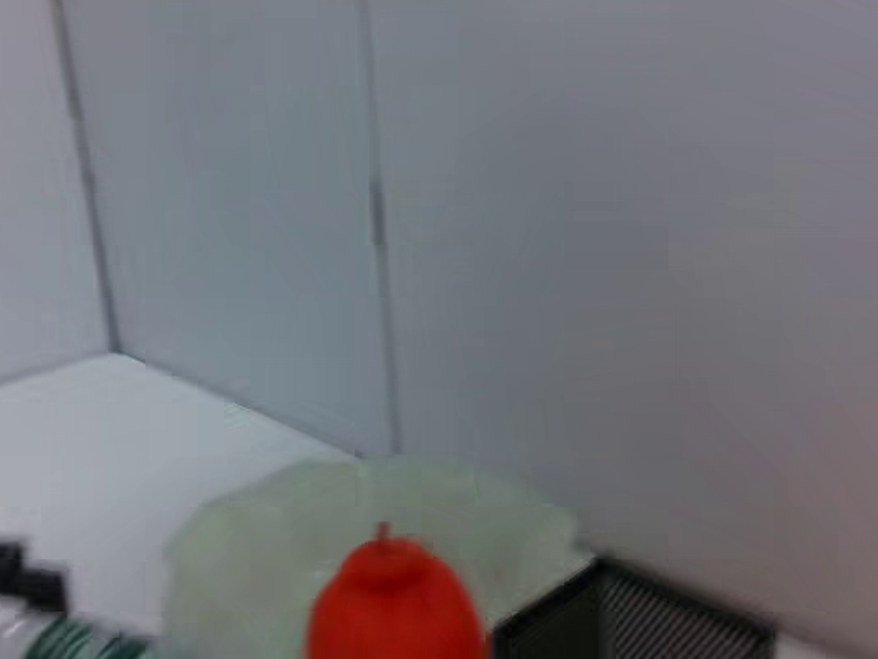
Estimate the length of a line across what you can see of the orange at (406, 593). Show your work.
True size ≈ 6.9 cm
Opposite edges: (321, 593), (466, 593)
Apparent size = 466 - 321 = 145 px
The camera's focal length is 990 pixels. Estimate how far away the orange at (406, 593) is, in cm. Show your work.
Depth = focal length * true size / apparent size = 990 * 6.9 / 145 = 47.1 cm
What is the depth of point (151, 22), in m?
0.778
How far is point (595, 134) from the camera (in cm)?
50.5
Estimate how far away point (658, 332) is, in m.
0.511
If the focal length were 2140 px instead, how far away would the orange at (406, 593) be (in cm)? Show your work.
Depth = focal length * true size / apparent size = 2140 * 6.9 / 145 = 101.8 cm
